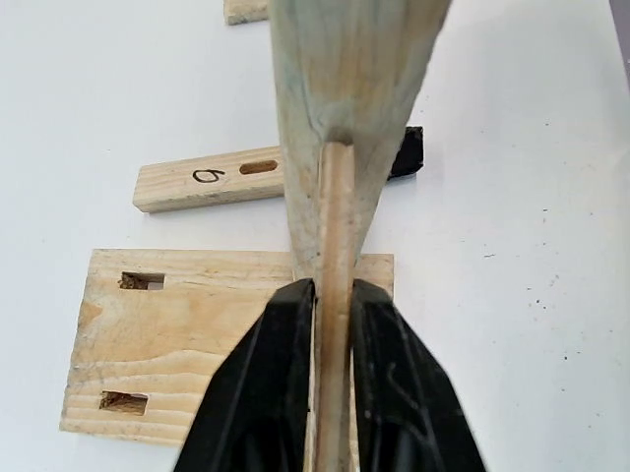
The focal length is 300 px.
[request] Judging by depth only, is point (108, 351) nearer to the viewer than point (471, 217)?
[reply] Yes
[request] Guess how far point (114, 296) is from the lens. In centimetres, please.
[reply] 17.7 centimetres
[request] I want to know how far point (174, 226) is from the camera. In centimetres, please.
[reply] 23.0 centimetres
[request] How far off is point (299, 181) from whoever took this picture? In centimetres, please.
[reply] 10.9 centimetres
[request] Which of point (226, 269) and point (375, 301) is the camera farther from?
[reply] Point (226, 269)
